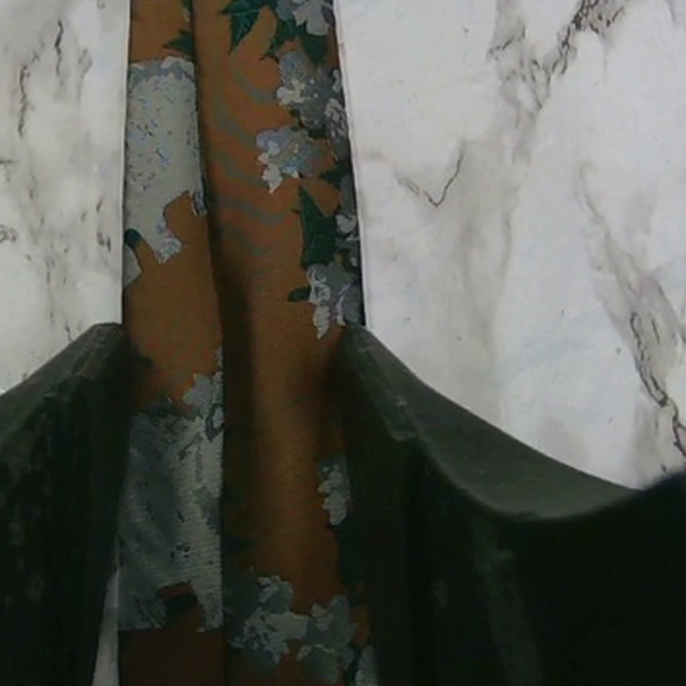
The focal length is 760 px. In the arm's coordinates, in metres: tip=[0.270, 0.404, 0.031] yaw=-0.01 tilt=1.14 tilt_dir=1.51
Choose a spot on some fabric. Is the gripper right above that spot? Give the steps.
Fabric: at (243, 609)
Where the gripper would land: (230, 345)
Error right in the picture ≈ 0.002 m
Error up in the picture ≈ -0.049 m
Picture right, in the arm's axes = (cos(yaw), sin(yaw)) = (cos(-0.01), sin(-0.01)) = (1.000, -0.010)
Picture up, in the arm's axes = (-sin(yaw), cos(yaw)) = (0.010, 1.000)
Move = error right × picture right + error up × picture up = 0.002 × (1.000, -0.010) + (-0.049) × (0.010, 1.000) = (0.002, -0.049) m
Target = tip + move = (0.270, 0.404) + (0.002, -0.049) = (0.272, 0.355) m
Length of the move = √(0.002² + (-0.049)²) = 0.049 m
Lined up (within 0.02 m)? 0.049 ≥ 0.02, so no
